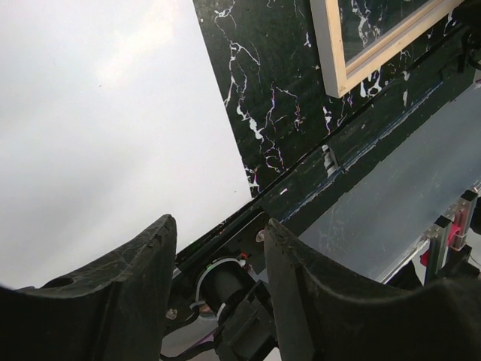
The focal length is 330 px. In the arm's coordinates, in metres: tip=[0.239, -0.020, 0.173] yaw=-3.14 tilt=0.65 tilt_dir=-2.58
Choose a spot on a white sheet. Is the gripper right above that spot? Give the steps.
White sheet: at (74, 143)
Where the gripper would land: (116, 120)
Gap right in the picture ≈ -0.035 m
Gap up in the picture ≈ -0.012 m
Picture right, in the arm's axes = (cos(yaw), sin(yaw)) = (cos(-3.14), sin(-3.14)) = (-1.000, -0.002)
Picture up, in the arm's axes = (-sin(yaw), cos(yaw)) = (0.002, -1.000)
Move = gap right × picture right + gap up × picture up = -0.035 × (-1.000, -0.002) + (-0.012) × (0.002, -1.000) = (0.035, 0.012) m
Goal = tip + move = (0.239, -0.020) + (0.035, 0.012) = (0.274, -0.008) m
Length of the move = √(0.035² + 0.012²) = 0.037 m
Lined up (within 0.02 m)? 0.037 ≥ 0.02, so no
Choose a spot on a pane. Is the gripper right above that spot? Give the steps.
Pane: at (370, 16)
Where the gripper would land: (116, 120)
Gap right in the picture ≈ 0.296 m
Gap up in the picture ≈ 0.065 m
Picture right, in the arm's axes = (cos(yaw), sin(yaw)) = (cos(-3.14), sin(-3.14)) = (-1.000, -0.002)
Picture up, in the arm's axes = (-sin(yaw), cos(yaw)) = (0.002, -1.000)
Move = gap right × picture right + gap up × picture up = 0.296 × (-1.000, -0.002) + 0.065 × (0.002, -1.000) = (-0.296, -0.066) m
Goal = tip + move = (0.239, -0.020) + (-0.296, -0.066) = (-0.057, -0.086) m
Length of the move = √((-0.296)² + (-0.066)²) = 0.303 m
Lined up (within 0.02 m)? 0.303 ≥ 0.02, so no
